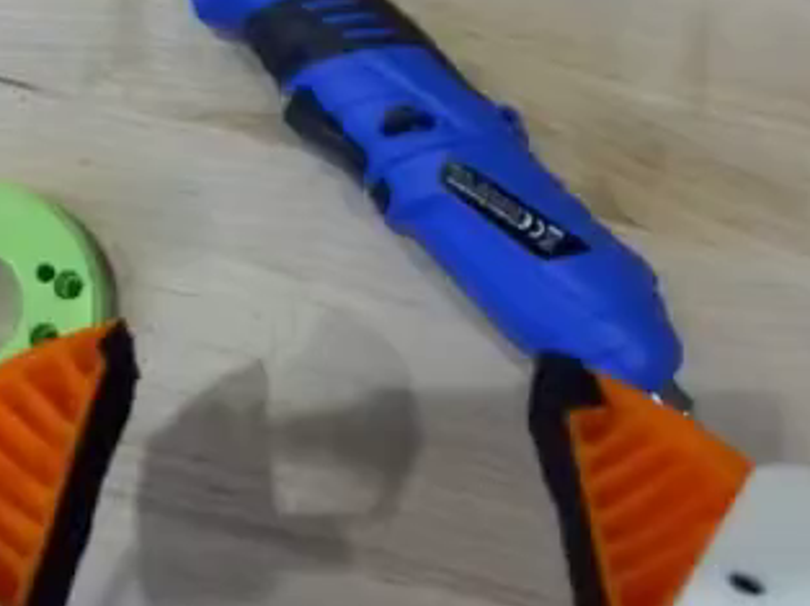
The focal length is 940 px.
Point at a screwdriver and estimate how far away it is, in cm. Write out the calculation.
Pixel: (432, 135)
Edge pixels: (392, 226), (510, 108)
Size in pixels = sqrt((510 - 392)^2 + (226 - 108)^2) = 167 px
Physical size: about 5.5 cm
Distance from the camera = focal length * physical size / size in pixels = 940 * 5.5 / 167 = 31.0 cm
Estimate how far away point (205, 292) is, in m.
0.329
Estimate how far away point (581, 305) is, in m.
0.285
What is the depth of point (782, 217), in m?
0.332
